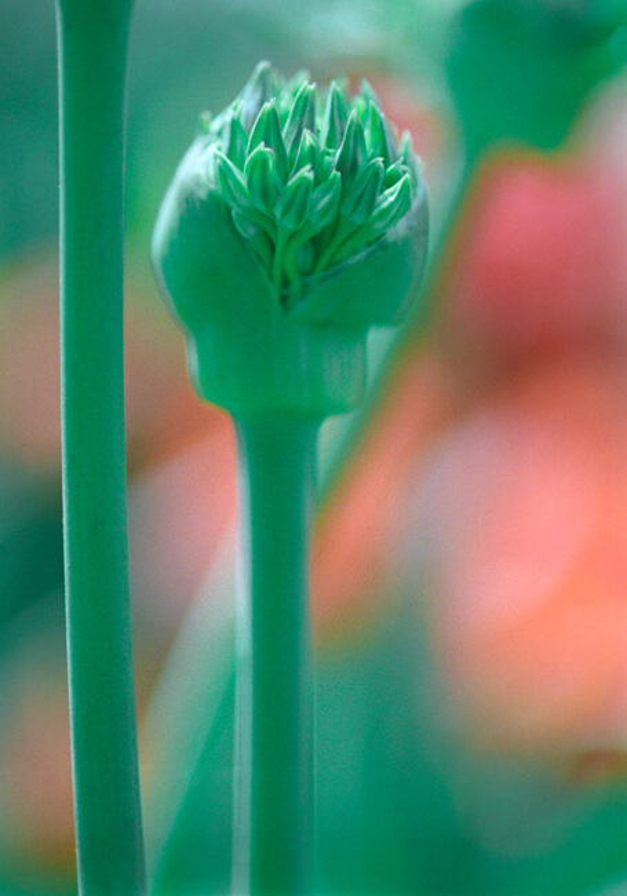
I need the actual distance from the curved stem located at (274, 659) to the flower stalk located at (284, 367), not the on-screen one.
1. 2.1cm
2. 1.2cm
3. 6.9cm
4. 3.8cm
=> 4. 3.8cm
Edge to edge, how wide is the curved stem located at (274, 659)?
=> 0.9cm
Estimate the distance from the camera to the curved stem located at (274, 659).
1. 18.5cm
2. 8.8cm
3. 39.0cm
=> 1. 18.5cm
